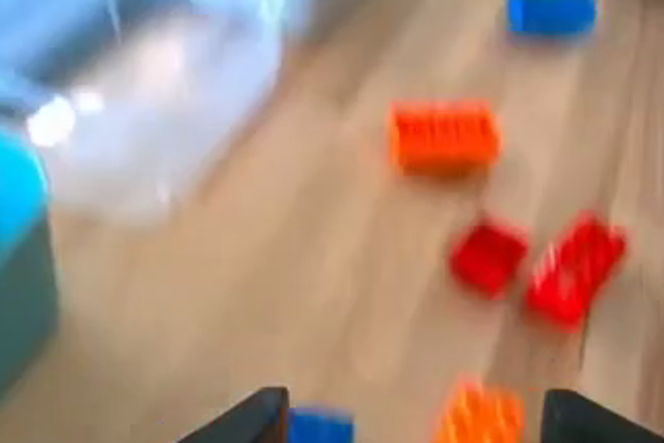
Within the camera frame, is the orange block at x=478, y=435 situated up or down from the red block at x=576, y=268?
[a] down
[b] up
[a]
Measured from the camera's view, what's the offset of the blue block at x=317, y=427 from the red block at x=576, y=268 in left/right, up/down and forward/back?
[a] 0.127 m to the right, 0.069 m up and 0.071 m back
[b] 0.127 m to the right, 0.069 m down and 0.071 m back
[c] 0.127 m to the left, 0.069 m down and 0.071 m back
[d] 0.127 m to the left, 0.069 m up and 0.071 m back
[c]
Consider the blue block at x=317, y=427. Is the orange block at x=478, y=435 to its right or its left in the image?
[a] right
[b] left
[a]
